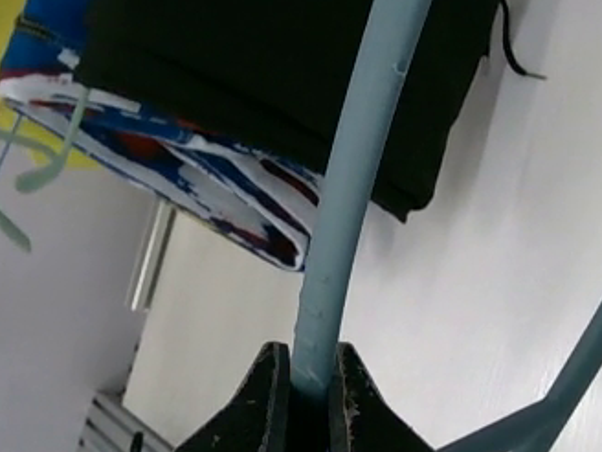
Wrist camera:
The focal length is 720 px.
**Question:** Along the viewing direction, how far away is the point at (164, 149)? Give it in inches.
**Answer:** 21.6 in.

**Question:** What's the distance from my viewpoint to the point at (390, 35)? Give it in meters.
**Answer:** 0.100 m or so.

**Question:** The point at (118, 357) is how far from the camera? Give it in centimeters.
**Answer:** The camera is 100.7 cm from the point at (118, 357).

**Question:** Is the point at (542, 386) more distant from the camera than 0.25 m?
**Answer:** yes

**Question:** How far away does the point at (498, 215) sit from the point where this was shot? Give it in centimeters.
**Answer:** That's 56.0 cm.

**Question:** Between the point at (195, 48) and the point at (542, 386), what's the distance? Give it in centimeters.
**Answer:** Looks like 32.2 cm.

